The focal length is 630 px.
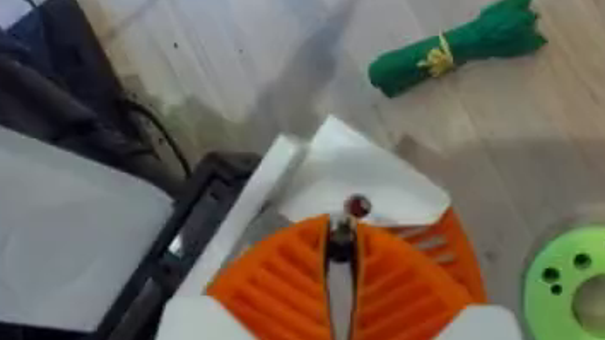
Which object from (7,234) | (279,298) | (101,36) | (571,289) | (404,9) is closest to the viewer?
(279,298)

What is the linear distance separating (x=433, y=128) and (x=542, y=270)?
109 mm

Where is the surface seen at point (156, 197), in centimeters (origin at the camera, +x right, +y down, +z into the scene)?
(-5.1, 1.0, 22.0)

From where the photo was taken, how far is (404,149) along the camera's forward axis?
0.40 metres

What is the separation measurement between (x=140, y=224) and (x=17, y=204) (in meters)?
0.04

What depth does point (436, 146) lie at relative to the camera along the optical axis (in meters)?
0.39

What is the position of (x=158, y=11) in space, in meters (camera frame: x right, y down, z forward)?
(-0.098, -0.108, 0.439)

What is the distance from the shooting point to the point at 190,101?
1.429 ft

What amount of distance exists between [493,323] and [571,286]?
235 mm

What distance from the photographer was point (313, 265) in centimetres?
17.2

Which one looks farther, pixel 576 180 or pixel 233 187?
pixel 576 180

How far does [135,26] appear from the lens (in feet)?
1.46

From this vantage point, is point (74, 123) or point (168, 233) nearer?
point (168, 233)

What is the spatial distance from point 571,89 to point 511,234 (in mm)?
94

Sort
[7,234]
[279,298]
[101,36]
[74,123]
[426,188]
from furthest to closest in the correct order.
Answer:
[101,36] > [74,123] > [426,188] > [7,234] > [279,298]

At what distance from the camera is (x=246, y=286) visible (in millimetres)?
166

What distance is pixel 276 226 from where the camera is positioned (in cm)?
22.4

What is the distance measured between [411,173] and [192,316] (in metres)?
0.10

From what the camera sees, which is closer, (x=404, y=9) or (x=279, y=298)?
(x=279, y=298)

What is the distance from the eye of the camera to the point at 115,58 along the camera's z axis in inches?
17.68

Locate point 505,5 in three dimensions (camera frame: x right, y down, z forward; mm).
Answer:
(116, -93, 360)

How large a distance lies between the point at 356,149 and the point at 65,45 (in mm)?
298

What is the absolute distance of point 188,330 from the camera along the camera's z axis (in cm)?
14.8
